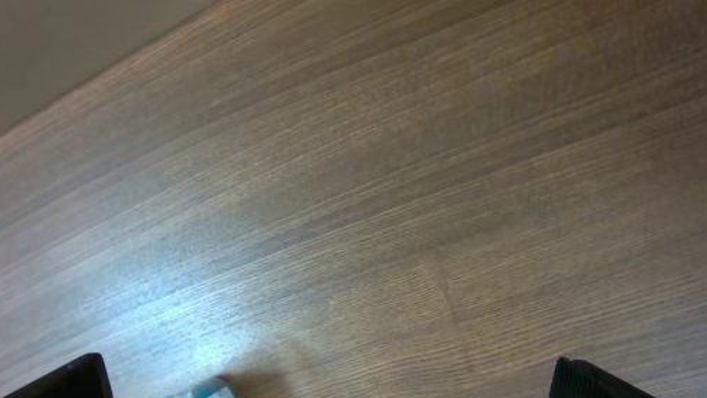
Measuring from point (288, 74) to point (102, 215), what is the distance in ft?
0.745

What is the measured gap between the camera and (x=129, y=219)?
0.431 meters

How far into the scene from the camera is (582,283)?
0.332 meters

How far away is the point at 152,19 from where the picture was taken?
411 millimetres

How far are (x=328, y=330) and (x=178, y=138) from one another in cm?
22.3

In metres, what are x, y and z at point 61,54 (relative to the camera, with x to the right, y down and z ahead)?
(-0.259, -0.128, 0.401)

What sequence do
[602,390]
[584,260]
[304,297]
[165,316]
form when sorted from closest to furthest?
[602,390]
[584,260]
[304,297]
[165,316]

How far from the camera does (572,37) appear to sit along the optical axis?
34.7 cm

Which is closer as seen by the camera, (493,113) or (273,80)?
(493,113)

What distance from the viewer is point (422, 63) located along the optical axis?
374mm

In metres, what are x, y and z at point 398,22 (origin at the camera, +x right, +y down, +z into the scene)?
(0.036, -0.145, 0.382)

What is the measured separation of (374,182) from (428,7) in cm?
14.8

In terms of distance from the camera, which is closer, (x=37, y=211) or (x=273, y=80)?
(x=273, y=80)

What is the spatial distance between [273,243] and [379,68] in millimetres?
171

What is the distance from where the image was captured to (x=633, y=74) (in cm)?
33.6

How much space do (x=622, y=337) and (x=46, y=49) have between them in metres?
0.509

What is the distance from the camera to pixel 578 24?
0.347 meters

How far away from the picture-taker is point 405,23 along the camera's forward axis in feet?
1.248

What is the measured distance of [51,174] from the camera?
18.03 inches

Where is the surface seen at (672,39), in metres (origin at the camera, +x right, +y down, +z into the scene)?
(0.226, -0.113, 0.332)

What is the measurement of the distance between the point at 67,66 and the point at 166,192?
0.148 metres

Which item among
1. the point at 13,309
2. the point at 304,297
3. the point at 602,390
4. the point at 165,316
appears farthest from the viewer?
the point at 13,309

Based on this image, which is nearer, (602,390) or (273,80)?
(602,390)
